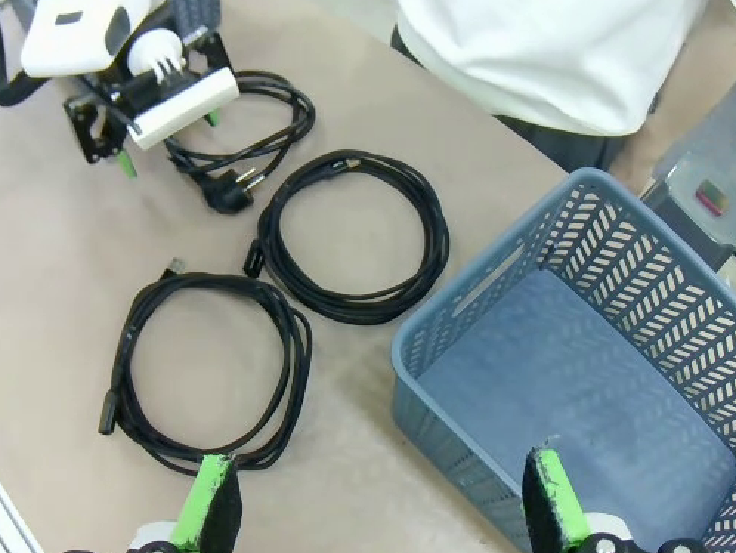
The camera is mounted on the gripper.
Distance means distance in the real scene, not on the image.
The spot at [345, 240] lies at a distance from the spot at [438, 462] of about 210mm.
The spot at [569, 70] lies at a distance from the spot at [402, 179] of about 206mm.
The distance from the camera to the spot at [345, 240] is 473mm.
Of the two, the spot at [402, 179] and the spot at [438, 462], the farther is the spot at [402, 179].
From where the picture was taken, the spot at [70, 444] is about 369mm away.
The camera's distance to the spot at [351, 317] comes out to 428mm.
The camera is separated from the spot at [594, 33] by 443mm.
